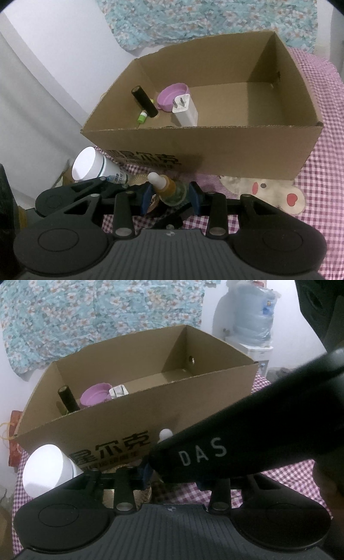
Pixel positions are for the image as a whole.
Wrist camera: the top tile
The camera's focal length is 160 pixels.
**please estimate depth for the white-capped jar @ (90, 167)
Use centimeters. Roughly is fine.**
18

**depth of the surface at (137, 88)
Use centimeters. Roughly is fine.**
29

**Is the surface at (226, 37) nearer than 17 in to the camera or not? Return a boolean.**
true

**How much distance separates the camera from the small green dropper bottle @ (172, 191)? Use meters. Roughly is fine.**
0.15

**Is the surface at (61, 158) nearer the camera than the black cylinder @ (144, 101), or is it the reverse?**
black cylinder @ (144, 101)

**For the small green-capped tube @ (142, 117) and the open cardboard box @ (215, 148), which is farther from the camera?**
small green-capped tube

